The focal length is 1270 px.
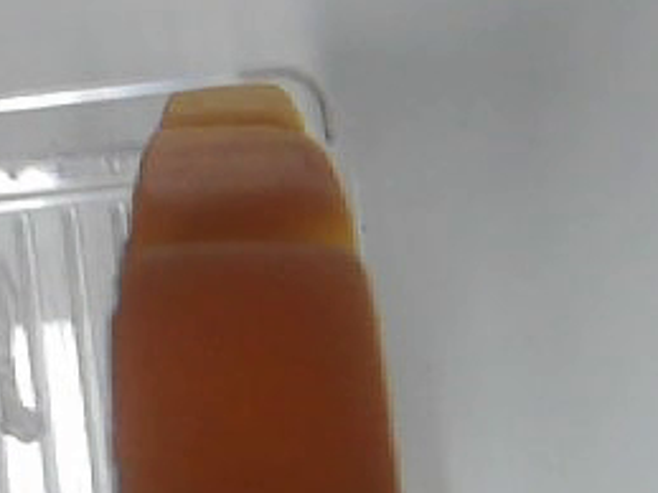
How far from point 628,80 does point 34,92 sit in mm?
135

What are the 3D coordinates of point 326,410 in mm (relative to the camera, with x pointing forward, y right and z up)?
(85, 0, -11)

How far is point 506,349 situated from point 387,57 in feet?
0.235

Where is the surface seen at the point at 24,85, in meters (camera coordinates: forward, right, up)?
(0.294, -0.071, 0.038)

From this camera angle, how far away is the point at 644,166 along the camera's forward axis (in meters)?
0.289

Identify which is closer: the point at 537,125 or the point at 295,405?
the point at 295,405

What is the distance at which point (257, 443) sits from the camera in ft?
0.274

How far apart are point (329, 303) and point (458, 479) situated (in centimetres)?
21.3

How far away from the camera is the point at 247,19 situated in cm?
29.2

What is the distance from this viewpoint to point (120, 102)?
0.293 meters

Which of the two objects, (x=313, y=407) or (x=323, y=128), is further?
(x=323, y=128)

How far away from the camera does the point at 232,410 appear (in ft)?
0.277

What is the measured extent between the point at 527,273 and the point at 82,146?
10.6 centimetres

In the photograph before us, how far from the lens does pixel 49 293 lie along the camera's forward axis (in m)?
0.296

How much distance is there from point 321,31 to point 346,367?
21.2 centimetres

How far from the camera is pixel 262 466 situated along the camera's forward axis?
0.083m

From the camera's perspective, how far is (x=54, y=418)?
0.297 meters

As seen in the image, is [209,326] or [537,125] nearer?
[209,326]

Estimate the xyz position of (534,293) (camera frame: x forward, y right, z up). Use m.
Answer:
(0.291, 0.046, -0.011)

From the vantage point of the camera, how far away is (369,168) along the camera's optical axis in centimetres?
29.2
